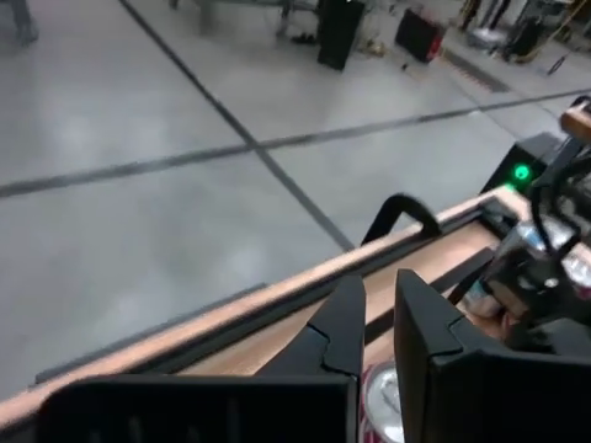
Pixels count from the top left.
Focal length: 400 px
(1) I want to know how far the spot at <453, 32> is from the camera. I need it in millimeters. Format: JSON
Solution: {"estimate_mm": 5302}
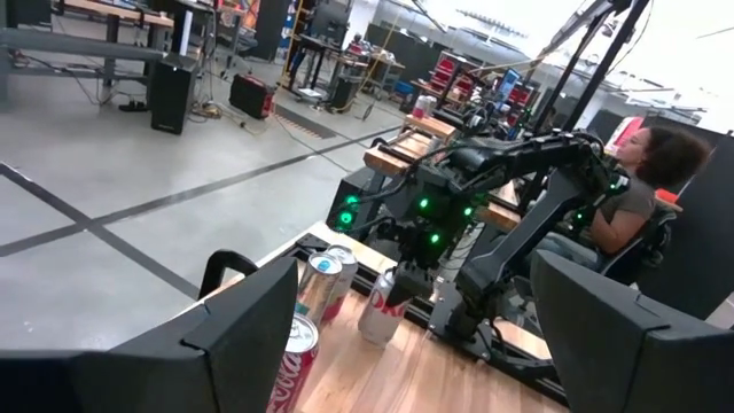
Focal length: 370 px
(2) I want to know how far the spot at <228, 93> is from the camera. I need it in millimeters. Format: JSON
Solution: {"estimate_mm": 4897}
